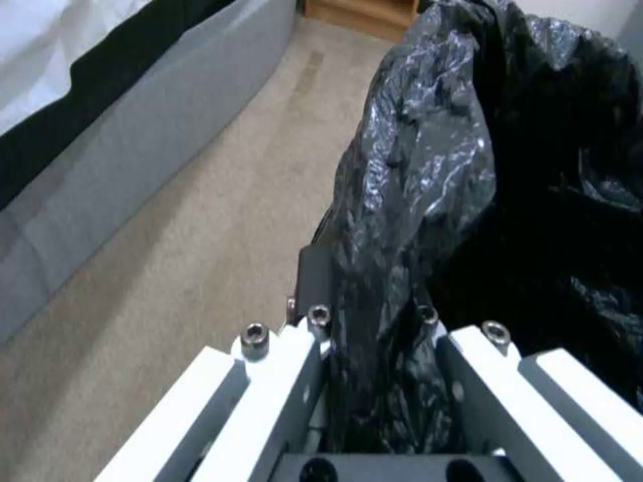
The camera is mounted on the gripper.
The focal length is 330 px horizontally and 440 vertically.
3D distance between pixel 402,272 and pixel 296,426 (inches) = 1.6
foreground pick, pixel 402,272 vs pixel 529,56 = pixel 402,272
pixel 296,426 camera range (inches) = 3.2
